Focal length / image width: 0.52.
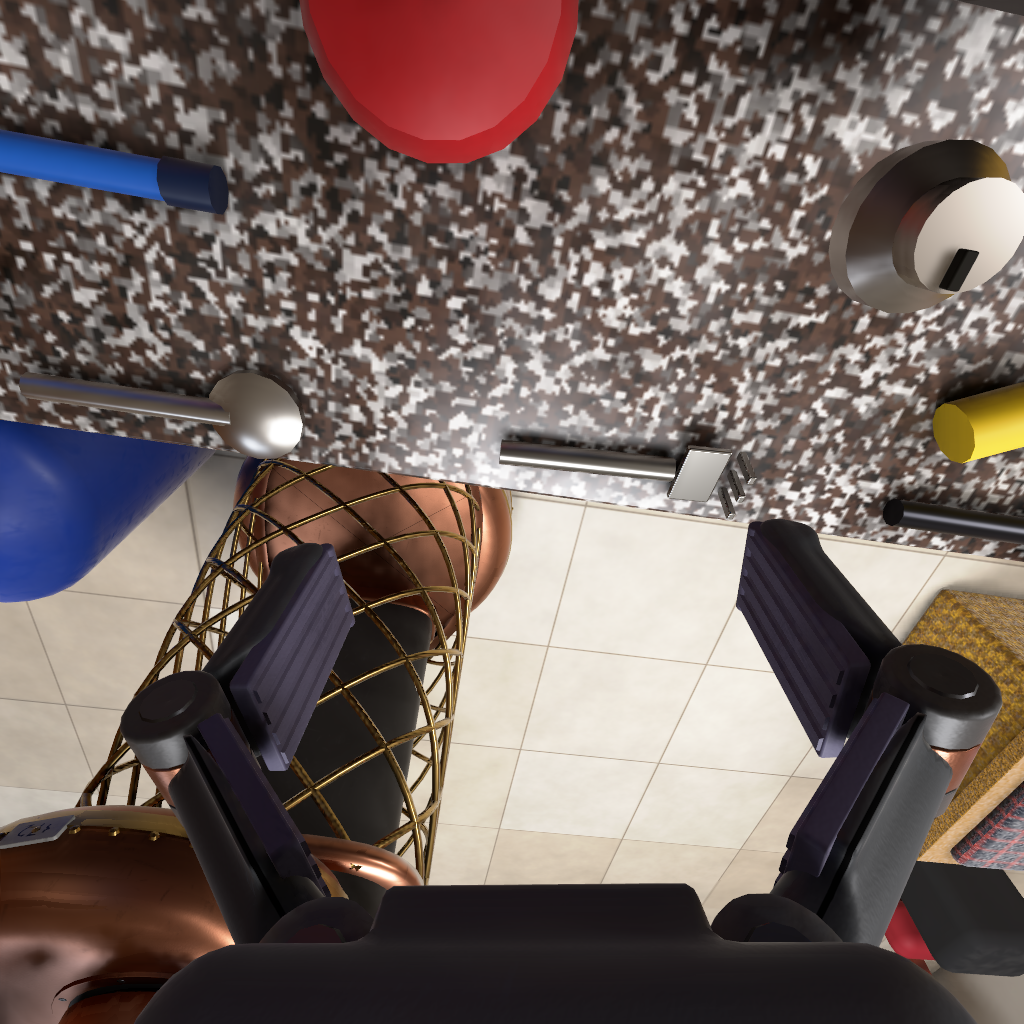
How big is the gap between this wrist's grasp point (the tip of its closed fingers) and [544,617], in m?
1.349

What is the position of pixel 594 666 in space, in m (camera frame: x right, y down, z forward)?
(0.231, 0.432, 1.551)

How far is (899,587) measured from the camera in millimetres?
1408

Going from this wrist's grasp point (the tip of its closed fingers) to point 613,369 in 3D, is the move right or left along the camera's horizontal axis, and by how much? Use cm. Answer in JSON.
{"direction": "right", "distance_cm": 3.2}

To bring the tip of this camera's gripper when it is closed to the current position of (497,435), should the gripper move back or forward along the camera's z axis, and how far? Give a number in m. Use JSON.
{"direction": "forward", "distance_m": 0.091}

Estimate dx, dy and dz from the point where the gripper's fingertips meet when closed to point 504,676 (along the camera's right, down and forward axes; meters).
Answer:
(-0.028, 0.451, 1.435)

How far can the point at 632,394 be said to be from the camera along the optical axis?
0.217 m

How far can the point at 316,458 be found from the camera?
0.231 metres

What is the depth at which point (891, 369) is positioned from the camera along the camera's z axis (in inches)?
8.37

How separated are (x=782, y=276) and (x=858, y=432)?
0.075 metres

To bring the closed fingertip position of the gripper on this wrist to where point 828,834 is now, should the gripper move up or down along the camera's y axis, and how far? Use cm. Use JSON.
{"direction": "down", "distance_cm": 2.4}

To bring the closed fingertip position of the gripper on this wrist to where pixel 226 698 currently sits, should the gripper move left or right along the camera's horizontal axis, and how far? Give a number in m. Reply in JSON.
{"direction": "left", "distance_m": 0.057}

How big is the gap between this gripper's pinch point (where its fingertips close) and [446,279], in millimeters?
117

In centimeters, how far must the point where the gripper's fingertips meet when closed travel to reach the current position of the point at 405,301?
11.9

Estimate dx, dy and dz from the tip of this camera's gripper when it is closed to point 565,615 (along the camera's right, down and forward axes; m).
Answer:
(0.134, 0.256, 1.317)

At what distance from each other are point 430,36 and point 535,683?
5.178ft

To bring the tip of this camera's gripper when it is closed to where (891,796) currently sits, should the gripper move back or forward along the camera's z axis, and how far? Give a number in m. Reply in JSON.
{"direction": "back", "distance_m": 0.062}

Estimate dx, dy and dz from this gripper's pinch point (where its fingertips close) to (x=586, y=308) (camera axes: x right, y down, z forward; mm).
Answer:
(20, -88, 65)

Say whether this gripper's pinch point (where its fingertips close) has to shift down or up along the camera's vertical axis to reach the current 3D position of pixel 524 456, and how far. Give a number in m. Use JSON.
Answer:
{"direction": "up", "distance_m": 0.037}

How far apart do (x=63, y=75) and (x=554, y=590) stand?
51.53 inches
